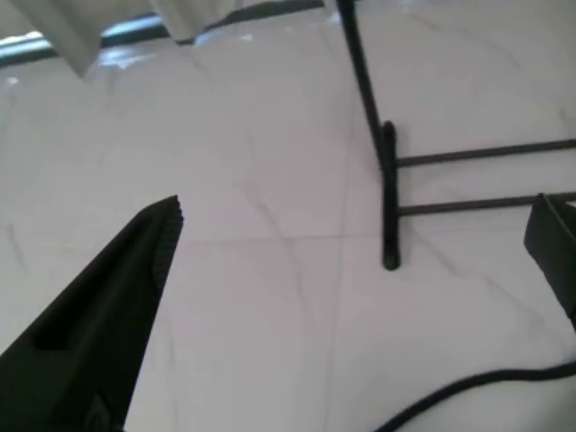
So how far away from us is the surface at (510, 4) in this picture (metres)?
Close to 1.304 m.
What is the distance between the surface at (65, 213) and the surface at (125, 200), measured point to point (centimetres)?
They're about 20.6 cm apart.
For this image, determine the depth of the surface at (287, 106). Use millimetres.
The surface at (287, 106) sits about 1359 mm away.
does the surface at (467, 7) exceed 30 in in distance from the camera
yep
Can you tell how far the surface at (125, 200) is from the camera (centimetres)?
Estimated at 135.4 cm.
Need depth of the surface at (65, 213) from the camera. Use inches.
Looks like 55.4 in.
